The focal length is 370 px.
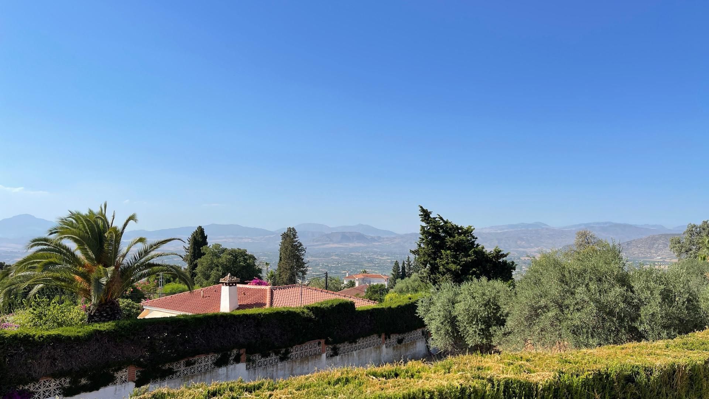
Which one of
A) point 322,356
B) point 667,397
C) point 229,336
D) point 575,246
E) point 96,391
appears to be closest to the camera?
point 667,397

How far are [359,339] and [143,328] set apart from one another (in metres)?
9.84

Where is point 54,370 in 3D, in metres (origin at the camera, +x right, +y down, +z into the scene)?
(-8.03, 4.57, 9.79)

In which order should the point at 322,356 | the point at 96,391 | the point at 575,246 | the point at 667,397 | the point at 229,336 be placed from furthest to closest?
the point at 575,246, the point at 322,356, the point at 229,336, the point at 96,391, the point at 667,397

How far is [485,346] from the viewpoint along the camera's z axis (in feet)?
52.9

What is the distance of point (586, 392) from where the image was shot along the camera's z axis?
6309 millimetres

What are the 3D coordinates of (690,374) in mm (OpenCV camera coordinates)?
(6556, 3416, 7133)

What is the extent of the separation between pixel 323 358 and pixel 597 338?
10661 mm

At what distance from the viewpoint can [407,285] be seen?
42344 mm

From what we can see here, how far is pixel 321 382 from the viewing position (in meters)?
5.76

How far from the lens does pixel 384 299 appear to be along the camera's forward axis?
34.3 meters

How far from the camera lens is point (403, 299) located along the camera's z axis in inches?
869

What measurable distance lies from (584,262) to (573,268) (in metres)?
0.59

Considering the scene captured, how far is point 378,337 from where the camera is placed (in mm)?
19062

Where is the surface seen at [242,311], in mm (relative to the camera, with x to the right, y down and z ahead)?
(-4330, 4301, 14086)

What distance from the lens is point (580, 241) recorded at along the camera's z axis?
178ft

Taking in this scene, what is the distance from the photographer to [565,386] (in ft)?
20.3

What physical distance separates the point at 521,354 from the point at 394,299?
1546 centimetres

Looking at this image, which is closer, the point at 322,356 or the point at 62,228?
the point at 62,228

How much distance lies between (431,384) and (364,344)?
1357 cm

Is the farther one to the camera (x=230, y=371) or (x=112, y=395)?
(x=230, y=371)

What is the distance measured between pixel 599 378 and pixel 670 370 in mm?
1721

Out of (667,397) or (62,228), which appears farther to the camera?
(62,228)
